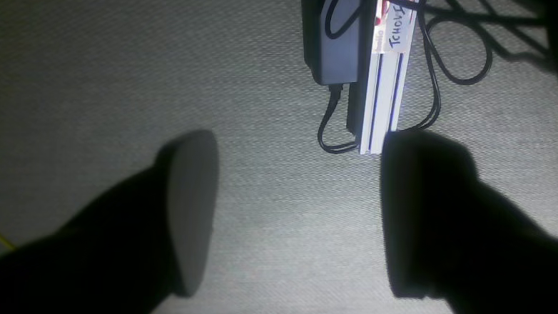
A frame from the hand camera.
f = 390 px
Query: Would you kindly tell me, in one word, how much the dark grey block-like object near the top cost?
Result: Unknown
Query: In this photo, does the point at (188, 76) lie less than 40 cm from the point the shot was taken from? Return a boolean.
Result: False
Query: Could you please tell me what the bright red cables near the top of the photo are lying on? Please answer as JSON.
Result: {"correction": "The cables are dark, not bright red.", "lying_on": "a grey, textured surface"}
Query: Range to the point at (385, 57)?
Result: 55.8 cm
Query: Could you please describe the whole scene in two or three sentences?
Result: The photo looks onto a grey, textured surface, with two blurry dark gripper fingers reaching in from the lower left and lower right. Near the top, a narrow white item with blue stripes sits beside a dark grey, block-like object, with dark cables around them. A bit of yellow shows at the left edge.
